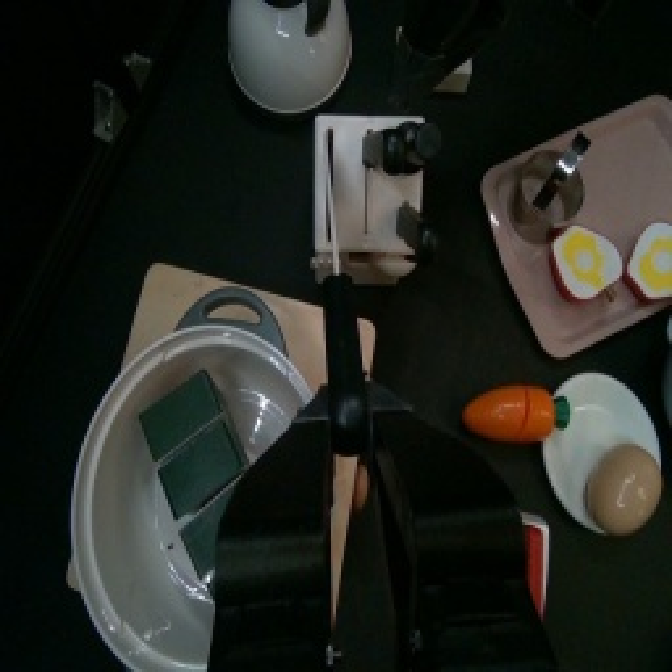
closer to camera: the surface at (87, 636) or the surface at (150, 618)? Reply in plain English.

It looks like the surface at (150, 618) is nearer.

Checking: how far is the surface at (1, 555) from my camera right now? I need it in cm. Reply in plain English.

Somewhere near 32.5 centimeters.

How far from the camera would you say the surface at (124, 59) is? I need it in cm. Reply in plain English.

About 35.8 centimeters.

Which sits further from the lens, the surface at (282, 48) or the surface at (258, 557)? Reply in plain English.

It would be the surface at (282, 48).

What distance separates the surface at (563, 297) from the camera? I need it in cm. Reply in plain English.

Roughly 35.9 centimeters.

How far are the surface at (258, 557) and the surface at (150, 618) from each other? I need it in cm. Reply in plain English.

15.3 centimeters or so.

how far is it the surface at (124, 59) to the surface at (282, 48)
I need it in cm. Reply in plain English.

About 14.0 centimeters, straight-line.

